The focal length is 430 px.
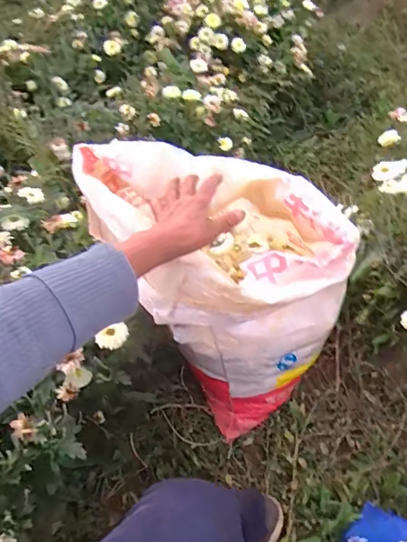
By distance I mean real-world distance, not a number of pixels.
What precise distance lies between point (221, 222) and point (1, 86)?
874 mm

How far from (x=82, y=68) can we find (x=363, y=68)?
1.314m

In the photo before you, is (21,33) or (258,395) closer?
(258,395)

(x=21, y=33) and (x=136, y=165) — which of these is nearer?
(x=136, y=165)

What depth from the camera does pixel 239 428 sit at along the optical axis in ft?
3.227

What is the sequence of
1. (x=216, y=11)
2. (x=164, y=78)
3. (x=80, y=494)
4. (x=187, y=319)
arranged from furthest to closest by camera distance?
(x=216, y=11)
(x=164, y=78)
(x=80, y=494)
(x=187, y=319)

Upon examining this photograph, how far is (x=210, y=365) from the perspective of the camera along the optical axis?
2.893ft

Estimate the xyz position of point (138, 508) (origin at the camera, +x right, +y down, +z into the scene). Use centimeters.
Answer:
(-7.0, 25.8, 46.0)

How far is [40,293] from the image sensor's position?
376 millimetres

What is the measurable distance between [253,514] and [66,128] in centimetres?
88.6

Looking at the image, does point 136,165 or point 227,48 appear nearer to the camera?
point 136,165

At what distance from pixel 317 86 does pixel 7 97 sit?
128.0cm

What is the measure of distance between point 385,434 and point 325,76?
1.619 m

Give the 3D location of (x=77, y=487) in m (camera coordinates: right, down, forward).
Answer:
(-0.255, 0.442, 0.871)

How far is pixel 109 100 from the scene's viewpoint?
1.286 meters

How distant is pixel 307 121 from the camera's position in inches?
73.03

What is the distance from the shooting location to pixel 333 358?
1056 mm

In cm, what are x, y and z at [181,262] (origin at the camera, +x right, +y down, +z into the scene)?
(-2.5, -0.9, 50.9)

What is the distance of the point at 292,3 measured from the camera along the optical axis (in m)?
1.745

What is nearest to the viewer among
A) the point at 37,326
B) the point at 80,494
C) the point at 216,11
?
the point at 37,326

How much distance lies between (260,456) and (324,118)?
157.2cm

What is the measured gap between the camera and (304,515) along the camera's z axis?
0.795 metres

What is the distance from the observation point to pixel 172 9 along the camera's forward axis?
58.54 inches
